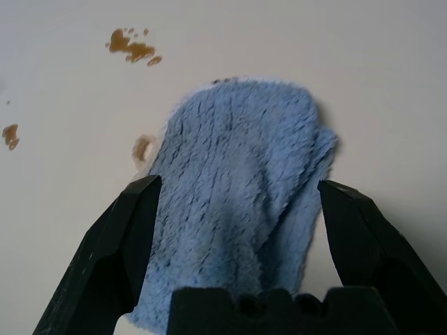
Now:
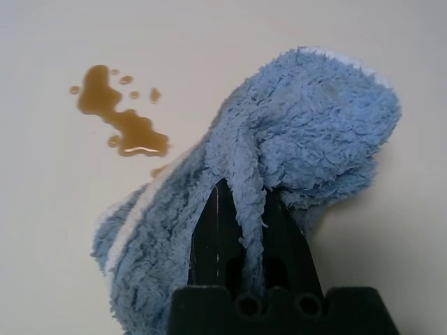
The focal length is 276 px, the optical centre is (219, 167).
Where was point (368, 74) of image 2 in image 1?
moved
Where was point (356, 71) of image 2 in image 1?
moved
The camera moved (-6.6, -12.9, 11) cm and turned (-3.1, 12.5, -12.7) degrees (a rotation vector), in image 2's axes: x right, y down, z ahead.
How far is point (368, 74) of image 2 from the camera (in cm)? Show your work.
Match in image 1: it moved, so can't triangulate
Depth ≈ 10.4 cm
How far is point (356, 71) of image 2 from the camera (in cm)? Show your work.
Match in image 1: it moved, so can't triangulate
Depth ≈ 10.4 cm
